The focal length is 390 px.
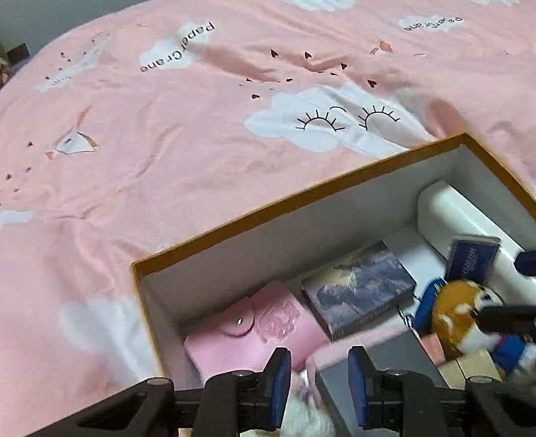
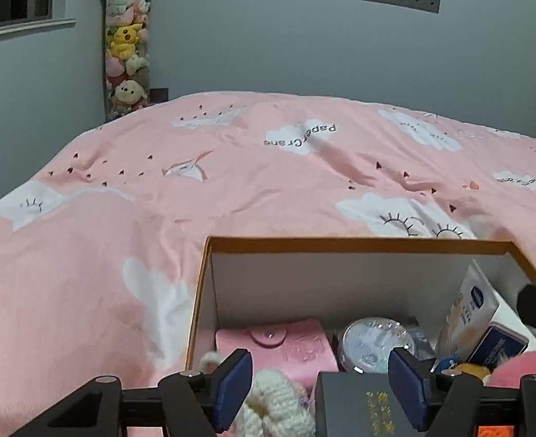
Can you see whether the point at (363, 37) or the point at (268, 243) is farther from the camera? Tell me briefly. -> Looks like the point at (363, 37).
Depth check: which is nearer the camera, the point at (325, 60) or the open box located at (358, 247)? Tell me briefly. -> The open box located at (358, 247) is closer.
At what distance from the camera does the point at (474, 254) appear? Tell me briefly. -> 335 millimetres, roughly.
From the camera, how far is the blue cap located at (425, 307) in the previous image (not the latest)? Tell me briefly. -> It's 290 millimetres away.
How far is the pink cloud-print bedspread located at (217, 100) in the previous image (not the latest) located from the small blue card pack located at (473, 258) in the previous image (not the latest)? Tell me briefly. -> Best guess: 421 millimetres.
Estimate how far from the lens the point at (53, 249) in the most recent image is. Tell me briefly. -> I'd say 302 millimetres.
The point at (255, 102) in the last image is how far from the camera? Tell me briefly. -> 1178 millimetres.
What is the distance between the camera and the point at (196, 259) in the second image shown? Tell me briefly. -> Maybe 432 millimetres.
